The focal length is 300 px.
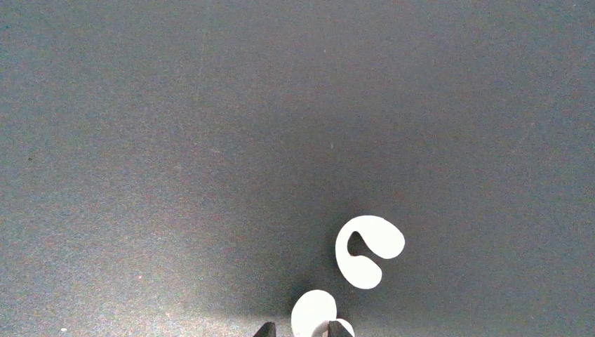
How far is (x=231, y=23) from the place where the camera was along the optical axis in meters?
0.13

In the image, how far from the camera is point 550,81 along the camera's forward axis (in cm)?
13.3

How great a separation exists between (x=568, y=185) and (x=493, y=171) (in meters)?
0.03

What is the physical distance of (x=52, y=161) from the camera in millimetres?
121

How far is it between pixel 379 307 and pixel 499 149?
0.09 meters

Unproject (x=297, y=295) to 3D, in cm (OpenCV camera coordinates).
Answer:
(0.1, 5.0, 12.2)

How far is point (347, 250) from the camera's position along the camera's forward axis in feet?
0.39

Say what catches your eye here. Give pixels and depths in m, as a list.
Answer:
- desk [175,140]: 0.124 m
- white earbud [313,311]: 0.115 m

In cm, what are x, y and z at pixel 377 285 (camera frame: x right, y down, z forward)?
(3.4, 4.7, 12.3)

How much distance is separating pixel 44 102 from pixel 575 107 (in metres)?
0.23

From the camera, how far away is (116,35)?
125mm

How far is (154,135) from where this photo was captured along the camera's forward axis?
123 millimetres

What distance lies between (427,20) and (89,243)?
0.17 meters

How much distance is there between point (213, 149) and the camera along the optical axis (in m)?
0.12

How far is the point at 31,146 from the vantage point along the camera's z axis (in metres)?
0.12
